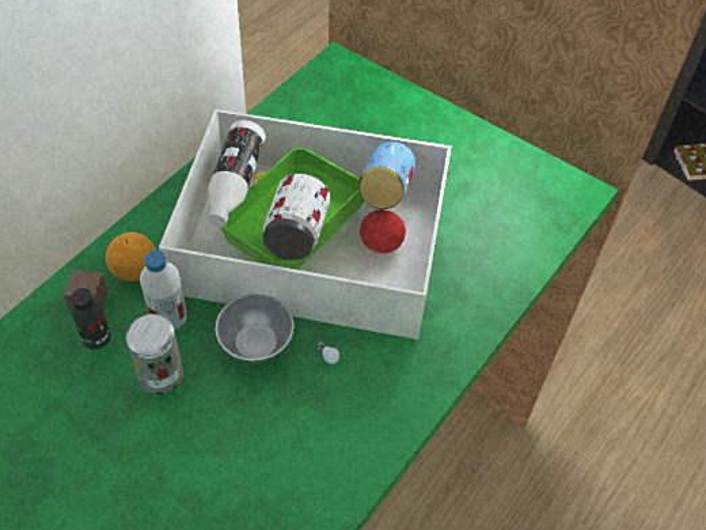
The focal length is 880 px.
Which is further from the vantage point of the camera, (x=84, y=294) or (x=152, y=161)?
(x=152, y=161)

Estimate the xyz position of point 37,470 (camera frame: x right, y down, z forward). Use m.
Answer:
(-0.438, 0.285, 1.210)

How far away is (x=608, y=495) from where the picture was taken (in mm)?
2203

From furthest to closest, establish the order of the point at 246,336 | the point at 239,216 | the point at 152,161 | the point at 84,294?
the point at 152,161 > the point at 239,216 > the point at 246,336 > the point at 84,294

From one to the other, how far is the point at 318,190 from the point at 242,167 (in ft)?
0.466

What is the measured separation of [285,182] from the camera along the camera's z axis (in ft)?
4.375

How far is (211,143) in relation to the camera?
1.463 metres

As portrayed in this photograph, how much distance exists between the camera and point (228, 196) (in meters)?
1.358

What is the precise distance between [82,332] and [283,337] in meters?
0.298

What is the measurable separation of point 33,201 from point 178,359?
635 millimetres

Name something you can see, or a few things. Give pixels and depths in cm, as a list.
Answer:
- jar (296,216): 127.7 cm
- bowl (254,328): 135.4 cm
- bottle (234,170): 137.4 cm

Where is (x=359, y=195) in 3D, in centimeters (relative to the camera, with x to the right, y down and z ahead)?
(0.9, -11.2, 140.3)

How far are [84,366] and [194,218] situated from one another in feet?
0.990

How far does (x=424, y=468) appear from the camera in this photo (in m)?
2.223

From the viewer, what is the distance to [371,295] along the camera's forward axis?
1288 millimetres

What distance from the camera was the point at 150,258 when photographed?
48.96 inches

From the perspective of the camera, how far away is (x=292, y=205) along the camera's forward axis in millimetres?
1288
